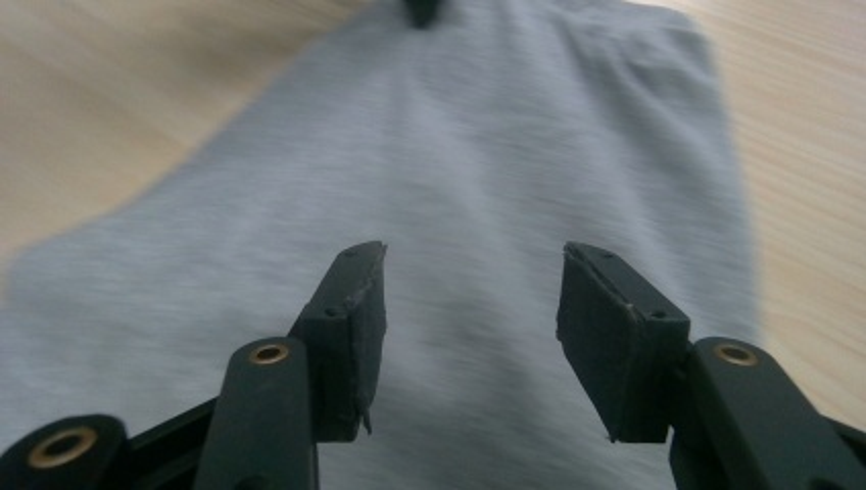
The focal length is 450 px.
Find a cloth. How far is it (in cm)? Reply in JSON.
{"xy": [460, 154], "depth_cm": 19.9}
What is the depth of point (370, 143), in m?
0.196
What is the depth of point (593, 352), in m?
0.086
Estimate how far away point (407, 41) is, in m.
0.244
